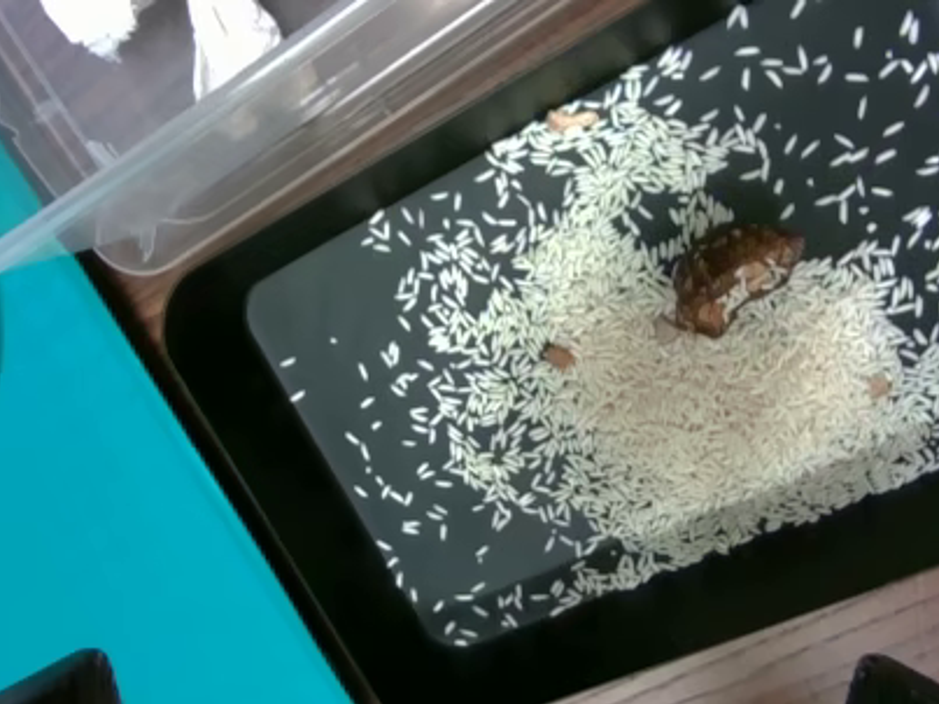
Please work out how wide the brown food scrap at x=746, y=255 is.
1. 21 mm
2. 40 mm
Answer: 2
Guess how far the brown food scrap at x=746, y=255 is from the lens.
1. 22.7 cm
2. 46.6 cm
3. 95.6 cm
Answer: 1
